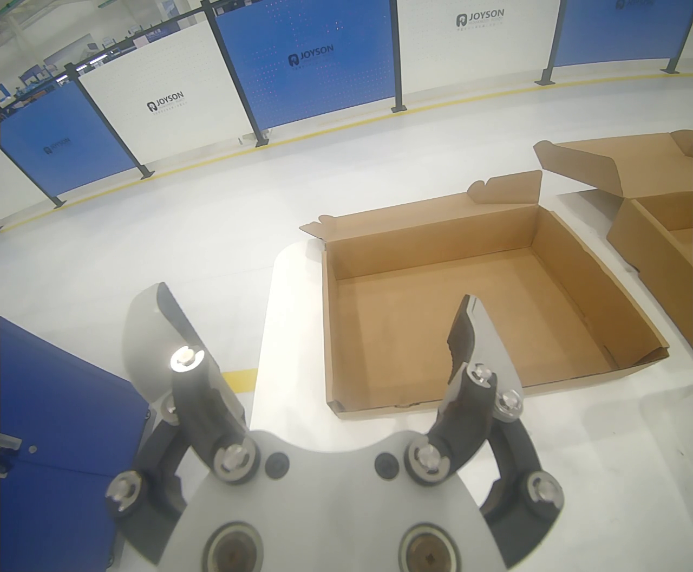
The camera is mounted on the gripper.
Question: Say the depth of the blue panels seen at x=302, y=87.
Answer: 252 centimetres.

Question: Measured from the camera, is the open cardboard box seen at x=433, y=313 farther than the spot at pixel x=263, y=121? Yes or no?
Answer: No.

Question: which is deeper the spot at pixel x=391, y=422 or the spot at pixel x=104, y=161
Answer: The spot at pixel x=104, y=161.

Question: Give the depth of the spot at pixel x=496, y=99 relative to the camera.
Answer: 246 centimetres.

Question: what's the real distance the spot at pixel x=391, y=422 to the spot at pixel x=216, y=38
Answer: 318 centimetres.

Question: From the camera, how far is the spot at pixel x=137, y=21?
Answer: 210 centimetres.

